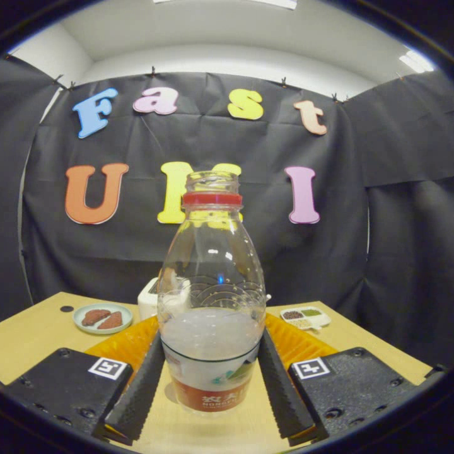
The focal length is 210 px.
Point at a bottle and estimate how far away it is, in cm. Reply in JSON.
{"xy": [212, 300], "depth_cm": 8.8}
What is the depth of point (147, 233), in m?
0.80
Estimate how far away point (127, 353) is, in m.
0.08
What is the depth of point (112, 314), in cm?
58.5
